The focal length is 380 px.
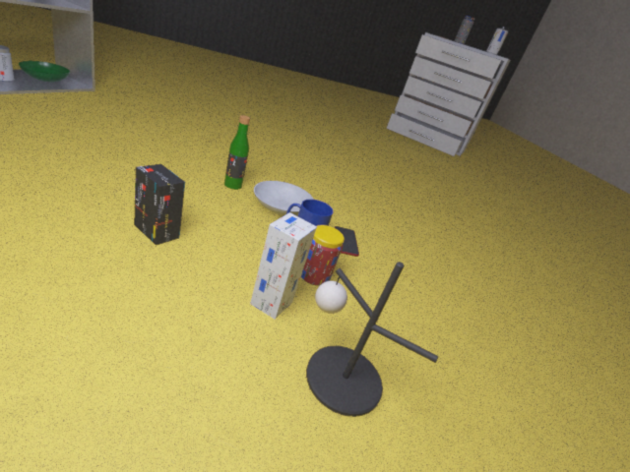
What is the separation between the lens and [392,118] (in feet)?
8.04

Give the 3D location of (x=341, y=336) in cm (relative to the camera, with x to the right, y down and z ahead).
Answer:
(5.6, 21.5, 80.1)

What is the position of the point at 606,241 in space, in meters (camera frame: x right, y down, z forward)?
(1.415, 0.026, 1.823)

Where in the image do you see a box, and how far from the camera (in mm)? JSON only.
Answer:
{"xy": [158, 203], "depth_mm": 826}

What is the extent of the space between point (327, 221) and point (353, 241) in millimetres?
155

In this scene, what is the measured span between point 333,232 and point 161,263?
39.6cm

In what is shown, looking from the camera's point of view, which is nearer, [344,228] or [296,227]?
[296,227]

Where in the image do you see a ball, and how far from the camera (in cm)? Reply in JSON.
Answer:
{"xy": [331, 297], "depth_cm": 63.6}

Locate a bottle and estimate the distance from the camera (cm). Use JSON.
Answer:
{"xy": [237, 156], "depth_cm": 116.5}

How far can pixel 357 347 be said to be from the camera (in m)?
0.65

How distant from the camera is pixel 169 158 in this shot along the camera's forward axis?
4.214 ft

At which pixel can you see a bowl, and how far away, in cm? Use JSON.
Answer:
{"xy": [280, 196], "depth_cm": 125.5}

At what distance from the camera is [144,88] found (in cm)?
184.4

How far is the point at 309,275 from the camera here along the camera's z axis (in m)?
0.91

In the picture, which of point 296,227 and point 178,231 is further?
point 178,231

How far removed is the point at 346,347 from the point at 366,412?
0.450 feet

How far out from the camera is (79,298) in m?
0.70

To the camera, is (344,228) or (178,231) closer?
(178,231)

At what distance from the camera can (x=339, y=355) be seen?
2.419 ft

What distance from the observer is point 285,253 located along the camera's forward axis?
0.71 meters

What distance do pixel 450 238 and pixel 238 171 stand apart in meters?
0.78
